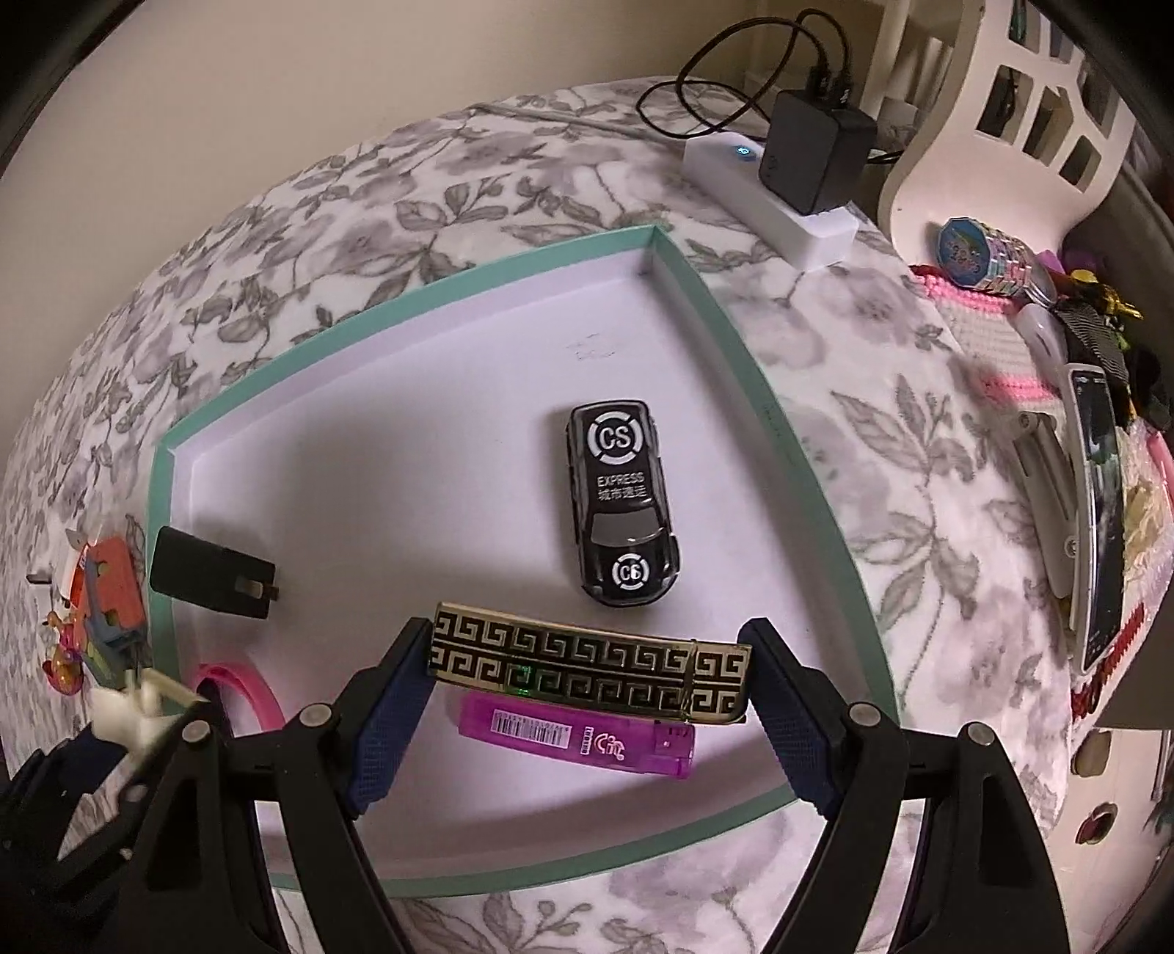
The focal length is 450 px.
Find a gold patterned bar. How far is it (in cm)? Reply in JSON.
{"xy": [682, 680], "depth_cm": 9.8}
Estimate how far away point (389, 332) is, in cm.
18.2
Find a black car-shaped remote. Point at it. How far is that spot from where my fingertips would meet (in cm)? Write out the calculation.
Where the fingertips would meet: pixel (588, 628), depth ≈ 12.9 cm
Black car-shaped remote: pixel (629, 558), depth ≈ 14.0 cm
Forward = object depth - fingertip depth = 14.0 - 12.9 = 1.1 cm
Right of the fingertips ≈ 1.3 cm
Down from the fingertips ≈ -2.0 cm
Distance = √(forward² + right² + down²) = √(1.1² + 1.3² + (-2.0)²) = 2.6 cm
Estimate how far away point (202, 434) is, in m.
0.176
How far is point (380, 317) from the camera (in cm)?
17.4
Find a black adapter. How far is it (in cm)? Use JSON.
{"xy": [800, 150], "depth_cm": 14.7}
